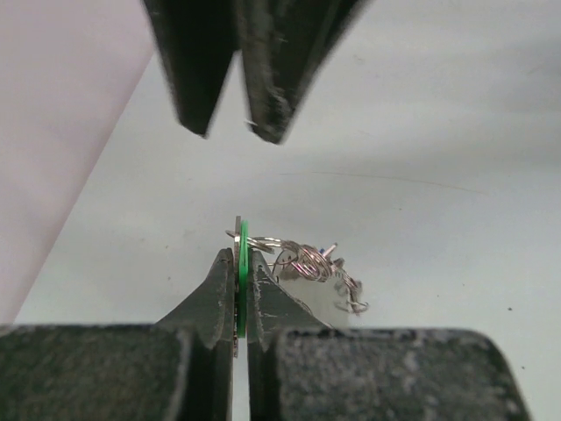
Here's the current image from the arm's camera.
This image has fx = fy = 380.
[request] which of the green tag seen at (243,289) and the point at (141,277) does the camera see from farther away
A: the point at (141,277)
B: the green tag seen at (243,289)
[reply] A: the point at (141,277)
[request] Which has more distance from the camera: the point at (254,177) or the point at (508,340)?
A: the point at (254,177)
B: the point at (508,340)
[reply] A: the point at (254,177)
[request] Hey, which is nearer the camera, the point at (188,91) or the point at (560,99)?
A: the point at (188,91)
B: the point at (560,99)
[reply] A: the point at (188,91)
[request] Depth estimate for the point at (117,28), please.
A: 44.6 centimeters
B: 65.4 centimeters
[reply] B: 65.4 centimeters
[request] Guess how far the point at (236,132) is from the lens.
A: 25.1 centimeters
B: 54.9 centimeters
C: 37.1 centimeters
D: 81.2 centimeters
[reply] B: 54.9 centimeters
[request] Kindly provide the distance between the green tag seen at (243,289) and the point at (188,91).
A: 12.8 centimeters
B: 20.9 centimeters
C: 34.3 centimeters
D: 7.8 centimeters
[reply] D: 7.8 centimeters
